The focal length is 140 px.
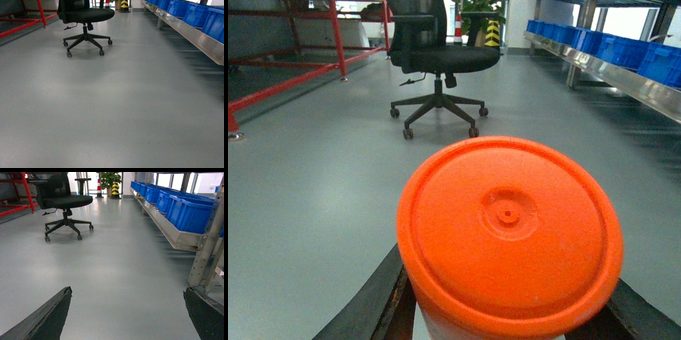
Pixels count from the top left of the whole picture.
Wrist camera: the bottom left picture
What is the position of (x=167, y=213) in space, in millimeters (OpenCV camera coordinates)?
(401, -343, 1051)

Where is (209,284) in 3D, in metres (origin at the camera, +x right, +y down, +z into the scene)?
(0.560, 0.149, 0.818)

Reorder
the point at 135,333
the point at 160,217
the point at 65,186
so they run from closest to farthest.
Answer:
the point at 135,333 < the point at 160,217 < the point at 65,186

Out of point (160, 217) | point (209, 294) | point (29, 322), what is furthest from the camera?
point (160, 217)

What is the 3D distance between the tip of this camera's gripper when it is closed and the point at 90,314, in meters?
0.729

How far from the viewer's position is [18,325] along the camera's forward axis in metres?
0.068

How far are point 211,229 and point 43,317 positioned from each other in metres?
0.848

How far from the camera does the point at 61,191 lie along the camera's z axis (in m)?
1.724

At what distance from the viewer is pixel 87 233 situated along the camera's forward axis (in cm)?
180.1

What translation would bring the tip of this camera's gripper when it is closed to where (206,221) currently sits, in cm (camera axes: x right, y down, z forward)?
(51.0, -23.5, 68.5)

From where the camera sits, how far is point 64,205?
1.409 m

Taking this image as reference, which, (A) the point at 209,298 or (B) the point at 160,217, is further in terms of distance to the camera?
(B) the point at 160,217

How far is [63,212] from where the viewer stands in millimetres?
1728

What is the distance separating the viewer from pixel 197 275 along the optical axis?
0.858m

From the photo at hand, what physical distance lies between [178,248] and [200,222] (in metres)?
0.182

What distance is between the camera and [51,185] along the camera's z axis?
5.273 feet

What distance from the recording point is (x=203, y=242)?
764 millimetres

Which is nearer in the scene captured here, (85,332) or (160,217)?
(85,332)

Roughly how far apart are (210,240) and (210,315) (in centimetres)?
82.1

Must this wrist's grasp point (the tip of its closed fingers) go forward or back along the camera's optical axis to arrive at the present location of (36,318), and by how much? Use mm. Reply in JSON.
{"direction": "back", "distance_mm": 30}

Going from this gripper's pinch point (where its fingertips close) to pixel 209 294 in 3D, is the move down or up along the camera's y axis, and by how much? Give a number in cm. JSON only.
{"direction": "down", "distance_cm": 20.4}

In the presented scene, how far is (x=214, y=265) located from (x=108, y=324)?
660 millimetres

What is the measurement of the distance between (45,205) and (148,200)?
1.153 metres

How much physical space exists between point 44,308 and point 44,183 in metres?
1.594

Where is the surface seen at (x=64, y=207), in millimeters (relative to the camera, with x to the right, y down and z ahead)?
(-509, -529, 1425)

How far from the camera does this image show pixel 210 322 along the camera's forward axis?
2.92 inches
